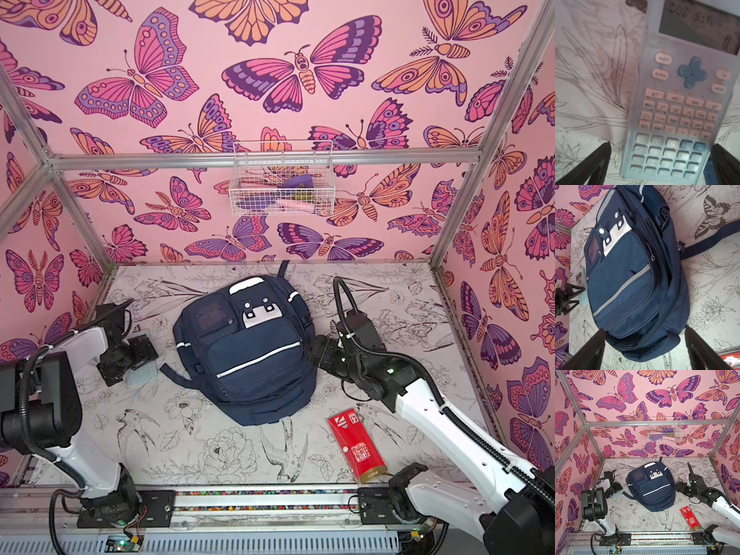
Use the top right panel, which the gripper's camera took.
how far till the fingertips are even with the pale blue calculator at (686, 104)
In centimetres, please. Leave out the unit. 0.5
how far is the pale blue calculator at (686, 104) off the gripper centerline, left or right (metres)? right: 0.019
